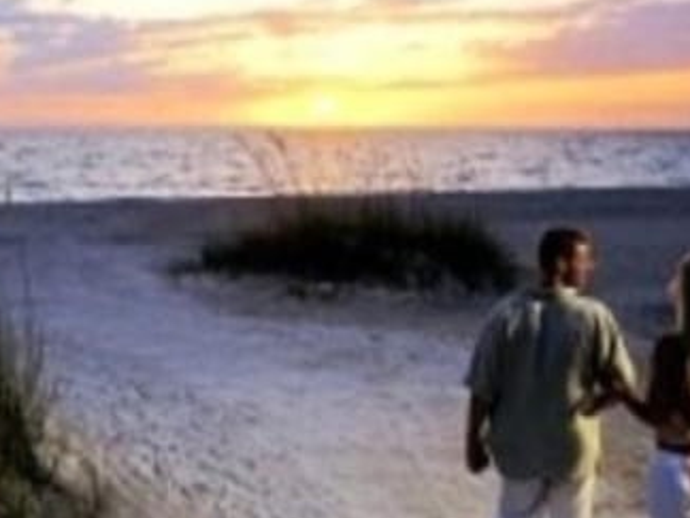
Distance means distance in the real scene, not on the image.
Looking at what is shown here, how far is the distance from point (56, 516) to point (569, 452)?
7.13ft

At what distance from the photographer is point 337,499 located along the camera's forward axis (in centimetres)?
704

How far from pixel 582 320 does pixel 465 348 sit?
5.78m

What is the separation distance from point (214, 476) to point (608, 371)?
2501 millimetres

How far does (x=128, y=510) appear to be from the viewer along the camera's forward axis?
6265 mm

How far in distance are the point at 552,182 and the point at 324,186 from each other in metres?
25.6

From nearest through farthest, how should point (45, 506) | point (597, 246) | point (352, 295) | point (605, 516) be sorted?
point (45, 506) < point (605, 516) < point (352, 295) < point (597, 246)

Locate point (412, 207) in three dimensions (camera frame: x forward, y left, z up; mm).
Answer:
(14635, -677, 519)

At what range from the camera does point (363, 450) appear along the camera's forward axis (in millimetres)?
7972

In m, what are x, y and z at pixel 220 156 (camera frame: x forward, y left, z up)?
(71.75, 6.29, 5.16)

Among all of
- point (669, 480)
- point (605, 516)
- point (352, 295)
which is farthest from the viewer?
point (352, 295)

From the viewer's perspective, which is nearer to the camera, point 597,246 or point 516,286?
point 516,286

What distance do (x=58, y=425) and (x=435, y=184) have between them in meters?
36.6

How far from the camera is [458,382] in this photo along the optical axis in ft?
31.8

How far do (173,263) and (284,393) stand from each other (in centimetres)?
662

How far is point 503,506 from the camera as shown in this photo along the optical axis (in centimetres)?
534

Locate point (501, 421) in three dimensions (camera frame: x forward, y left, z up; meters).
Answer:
(5.28, -0.57, -0.60)

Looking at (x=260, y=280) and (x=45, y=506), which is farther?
(x=260, y=280)

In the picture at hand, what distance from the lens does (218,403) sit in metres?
8.48

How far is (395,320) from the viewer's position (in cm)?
1211

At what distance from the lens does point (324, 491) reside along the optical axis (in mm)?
7144

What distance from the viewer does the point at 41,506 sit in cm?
591

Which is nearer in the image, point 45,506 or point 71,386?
point 45,506
